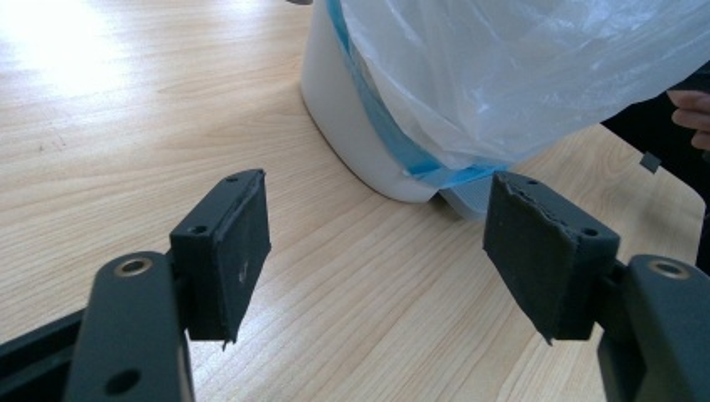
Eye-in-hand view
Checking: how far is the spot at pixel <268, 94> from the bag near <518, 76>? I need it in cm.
20.9 cm
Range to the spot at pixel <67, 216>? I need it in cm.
19.0 cm
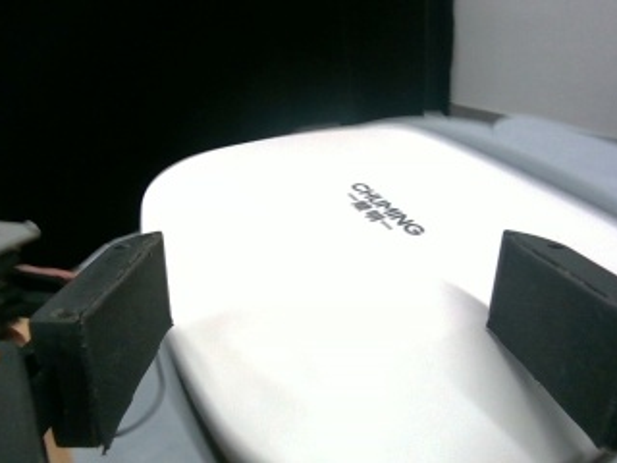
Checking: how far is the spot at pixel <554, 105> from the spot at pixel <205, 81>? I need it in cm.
129.7 cm
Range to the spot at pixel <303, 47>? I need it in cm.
147.9 cm
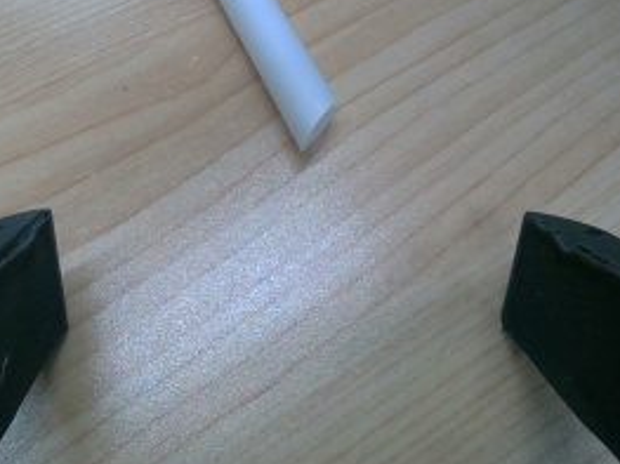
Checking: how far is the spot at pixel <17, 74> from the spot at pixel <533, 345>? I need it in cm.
12.7 cm
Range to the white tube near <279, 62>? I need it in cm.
11.7 cm
